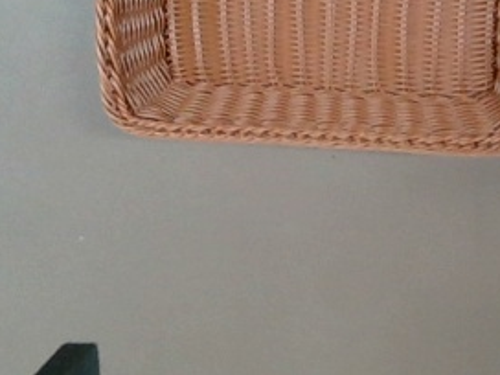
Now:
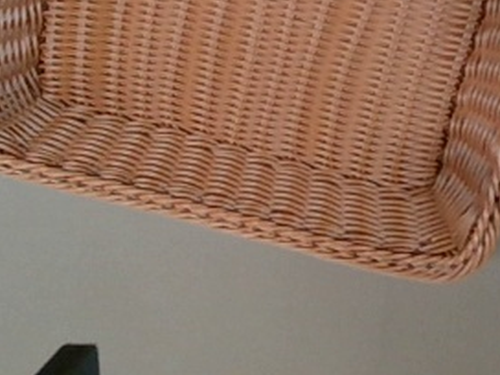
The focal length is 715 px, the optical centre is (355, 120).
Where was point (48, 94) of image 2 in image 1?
[177, 78]
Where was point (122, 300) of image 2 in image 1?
[260, 239]
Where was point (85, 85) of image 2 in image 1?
[205, 65]
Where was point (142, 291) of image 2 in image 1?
[275, 228]
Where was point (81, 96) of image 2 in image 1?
[203, 74]
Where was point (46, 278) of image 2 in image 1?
[197, 233]
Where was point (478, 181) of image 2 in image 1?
out of view
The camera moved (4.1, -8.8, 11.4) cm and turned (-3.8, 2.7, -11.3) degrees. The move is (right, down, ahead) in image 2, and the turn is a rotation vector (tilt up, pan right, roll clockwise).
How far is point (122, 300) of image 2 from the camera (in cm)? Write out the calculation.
Same point in image 1: (260, 239)
Lens distortion: small
Without the rotation = (260, 239) rotated by (3.8, -2.7, 11.3) degrees = (210, 168)
Parallax in y = 168 − 300 = -132 px
Pixels from centre = 168 − 120 = 48 px
Depth = (focal length × move down − pixels from centre × move ahead) ÷ parallax = (715 × (-8.8) − 48 × 11.4) ÷ (-132) = (-6292 − 547.2) ÷ (-132) = -6839.2 ÷ (-132) = 51.8 cm
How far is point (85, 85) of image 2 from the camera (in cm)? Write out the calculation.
Same point in image 1: (205, 65)
Lens distortion: small
Without the rotation = (205, 65) rotated by (3.8, -2.7, 11.3) degrees = (187, -16)
Parallax in x = 187 − 85 = 102 px
Pixels from centre = 187 − 355 = -168 px
Depth = (focal length × move right − pixels from centre × move ahead) ÷ parallax = (715 × 4.1 − (-168) × 11.4) ÷ 102 = (2931.5 − (-1915.2)) ÷ 102 = 4846.7 ÷ 102 = 47.5 cm
